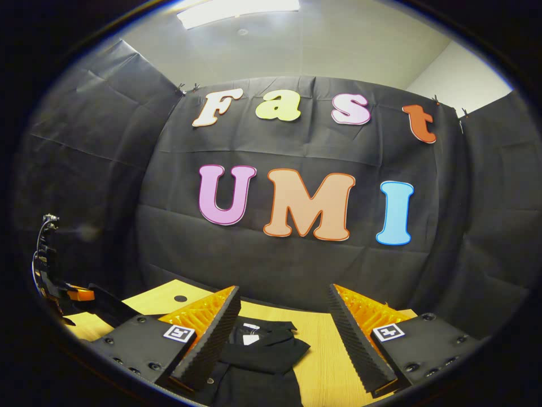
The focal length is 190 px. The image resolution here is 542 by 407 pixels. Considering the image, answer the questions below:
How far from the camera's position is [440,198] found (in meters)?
0.590

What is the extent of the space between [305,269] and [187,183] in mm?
707

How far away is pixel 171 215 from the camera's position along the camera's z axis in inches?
33.41

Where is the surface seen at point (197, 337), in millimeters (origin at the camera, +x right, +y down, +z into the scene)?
(-37, 70, 60)

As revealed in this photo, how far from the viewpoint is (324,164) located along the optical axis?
735 mm

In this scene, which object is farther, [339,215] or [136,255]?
[136,255]

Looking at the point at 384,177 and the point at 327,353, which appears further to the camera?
the point at 384,177

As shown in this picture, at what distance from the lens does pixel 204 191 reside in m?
0.820

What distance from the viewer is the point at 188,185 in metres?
0.849

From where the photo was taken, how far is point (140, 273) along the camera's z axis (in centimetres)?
87.3

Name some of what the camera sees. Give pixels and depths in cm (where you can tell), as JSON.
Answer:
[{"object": "garment", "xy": [262, 354], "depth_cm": 32.7}, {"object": "table", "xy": [319, 362]}, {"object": "sleeve", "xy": [109, 308]}]

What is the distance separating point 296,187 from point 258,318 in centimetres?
59.1

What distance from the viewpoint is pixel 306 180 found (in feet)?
2.426

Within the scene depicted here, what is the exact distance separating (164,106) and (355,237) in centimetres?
139.4

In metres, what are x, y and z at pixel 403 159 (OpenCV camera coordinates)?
(0.581, -0.244, 0.659)

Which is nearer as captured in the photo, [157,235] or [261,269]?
[261,269]

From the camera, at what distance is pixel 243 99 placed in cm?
87.5

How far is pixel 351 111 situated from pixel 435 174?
1.742 feet
